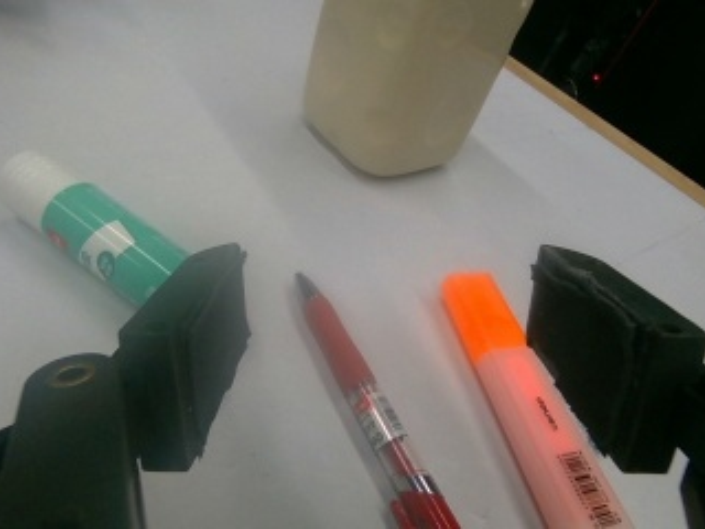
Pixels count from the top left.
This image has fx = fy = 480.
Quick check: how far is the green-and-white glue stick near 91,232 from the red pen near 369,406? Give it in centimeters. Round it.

11 centimeters

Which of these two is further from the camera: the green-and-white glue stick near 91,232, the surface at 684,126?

The surface at 684,126

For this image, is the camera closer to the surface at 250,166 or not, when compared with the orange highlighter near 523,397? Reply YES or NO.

NO

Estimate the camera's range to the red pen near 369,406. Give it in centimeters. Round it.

16 centimeters

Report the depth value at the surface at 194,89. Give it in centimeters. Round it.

28 centimeters

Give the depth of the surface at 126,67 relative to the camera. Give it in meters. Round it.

0.28 meters

